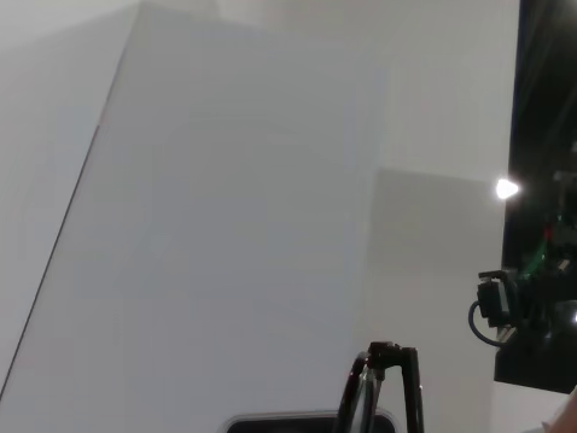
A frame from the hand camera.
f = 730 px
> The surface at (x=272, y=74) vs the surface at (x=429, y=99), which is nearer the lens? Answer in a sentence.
The surface at (x=272, y=74) is nearer.
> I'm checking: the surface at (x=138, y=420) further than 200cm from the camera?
nope
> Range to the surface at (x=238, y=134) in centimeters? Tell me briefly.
Looks like 101cm.
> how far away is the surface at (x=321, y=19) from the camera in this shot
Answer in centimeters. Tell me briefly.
Depth: 243cm.
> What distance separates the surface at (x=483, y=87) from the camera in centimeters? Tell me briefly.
Roughly 234cm from the viewpoint.
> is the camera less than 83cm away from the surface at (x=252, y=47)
nope
